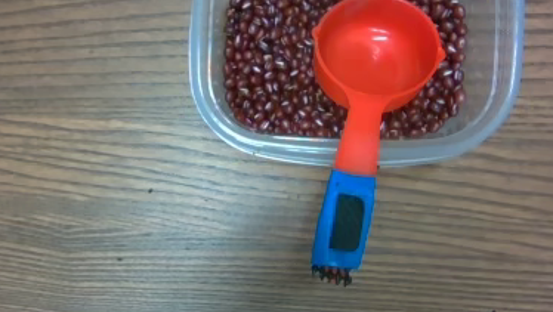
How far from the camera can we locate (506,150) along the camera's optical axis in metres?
0.316

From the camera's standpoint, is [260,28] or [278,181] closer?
[260,28]

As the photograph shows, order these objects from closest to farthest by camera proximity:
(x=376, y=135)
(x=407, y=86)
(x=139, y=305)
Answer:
(x=376, y=135), (x=407, y=86), (x=139, y=305)

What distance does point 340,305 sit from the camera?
0.311 m

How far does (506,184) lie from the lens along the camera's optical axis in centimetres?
31.5

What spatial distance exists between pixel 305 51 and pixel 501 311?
20.4 centimetres

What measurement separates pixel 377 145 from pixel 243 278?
13.3cm

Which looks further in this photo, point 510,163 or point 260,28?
point 510,163

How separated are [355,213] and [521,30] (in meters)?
0.117

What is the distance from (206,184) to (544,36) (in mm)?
228

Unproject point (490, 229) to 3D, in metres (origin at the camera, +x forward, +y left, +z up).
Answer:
(0.314, -0.133, -0.047)

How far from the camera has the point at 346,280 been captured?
21.9 cm

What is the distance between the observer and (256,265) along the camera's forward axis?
1.023ft

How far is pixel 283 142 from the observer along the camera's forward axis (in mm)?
244

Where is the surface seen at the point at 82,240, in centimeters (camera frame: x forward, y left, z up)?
(31.1, 13.3, -5.7)

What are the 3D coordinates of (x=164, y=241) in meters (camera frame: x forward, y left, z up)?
(0.312, 0.075, -0.057)

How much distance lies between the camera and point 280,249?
312mm

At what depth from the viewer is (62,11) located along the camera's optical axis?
1.040ft

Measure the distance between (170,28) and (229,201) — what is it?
0.120 m

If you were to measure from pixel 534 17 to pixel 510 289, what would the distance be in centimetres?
16.9

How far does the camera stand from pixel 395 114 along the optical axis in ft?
0.927

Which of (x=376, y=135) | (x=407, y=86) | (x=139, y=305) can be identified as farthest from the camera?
(x=139, y=305)

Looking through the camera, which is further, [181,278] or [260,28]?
[181,278]
